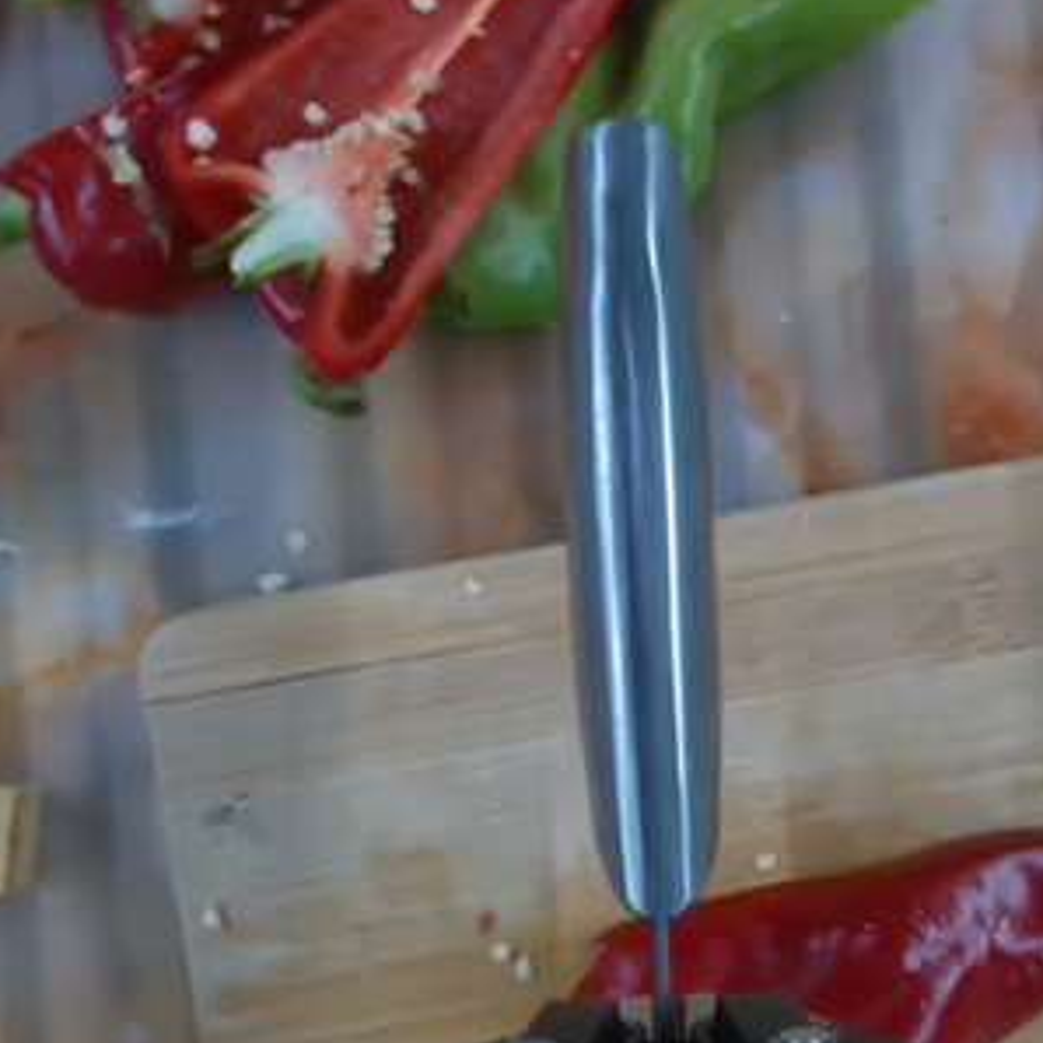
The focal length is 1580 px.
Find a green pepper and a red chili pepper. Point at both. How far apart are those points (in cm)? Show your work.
Green pepper: pixel (743, 26), depth ≈ 31.6 cm
Red chili pepper: pixel (369, 127), depth ≈ 29.8 cm
Gap in the image plane ≈ 7.6 cm
Depth gap = 31.6 - 29.8 = 1.8 cm
Distance = √(gap in the image plane² + depth gap²) = √(7.6² + 1.8²) = 7.8 cm
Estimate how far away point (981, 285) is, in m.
0.343
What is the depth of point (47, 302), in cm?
34.6
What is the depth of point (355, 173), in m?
0.297
